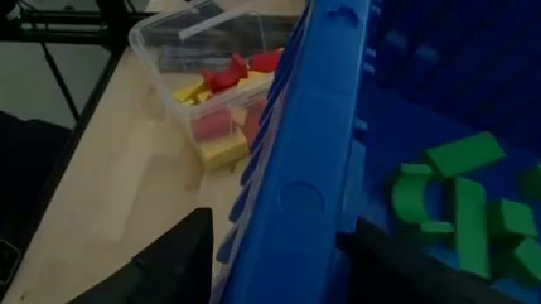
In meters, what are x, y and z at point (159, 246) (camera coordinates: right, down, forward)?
(-0.022, 0.019, 0.081)

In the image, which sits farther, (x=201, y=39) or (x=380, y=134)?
(x=201, y=39)

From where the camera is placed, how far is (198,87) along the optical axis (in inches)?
22.63

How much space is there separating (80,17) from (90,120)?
186 mm

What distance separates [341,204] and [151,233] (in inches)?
17.95

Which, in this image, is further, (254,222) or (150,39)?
(150,39)

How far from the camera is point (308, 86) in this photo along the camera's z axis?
0.100 meters

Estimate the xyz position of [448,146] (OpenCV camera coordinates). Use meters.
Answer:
(0.098, -0.003, 0.235)

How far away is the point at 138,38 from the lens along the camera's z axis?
0.516m

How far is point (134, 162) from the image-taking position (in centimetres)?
57.2

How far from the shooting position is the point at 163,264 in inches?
2.85

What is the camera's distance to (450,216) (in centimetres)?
21.9

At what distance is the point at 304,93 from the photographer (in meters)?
0.099

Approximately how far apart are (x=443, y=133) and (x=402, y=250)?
18.7 cm

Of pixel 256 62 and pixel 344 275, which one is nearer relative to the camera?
pixel 344 275

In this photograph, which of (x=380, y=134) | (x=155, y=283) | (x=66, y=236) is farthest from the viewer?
(x=66, y=236)

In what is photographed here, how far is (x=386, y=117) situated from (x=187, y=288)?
0.196m

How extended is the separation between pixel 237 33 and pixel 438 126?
16.14 inches

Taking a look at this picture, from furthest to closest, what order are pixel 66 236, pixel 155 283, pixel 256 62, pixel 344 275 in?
pixel 256 62 > pixel 66 236 > pixel 344 275 > pixel 155 283

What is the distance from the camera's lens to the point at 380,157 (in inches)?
9.08

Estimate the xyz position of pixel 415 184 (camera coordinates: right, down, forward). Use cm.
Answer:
(7.3, 1.7, 21.4)

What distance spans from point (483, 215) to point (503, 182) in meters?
0.039

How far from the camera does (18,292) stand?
0.457 metres
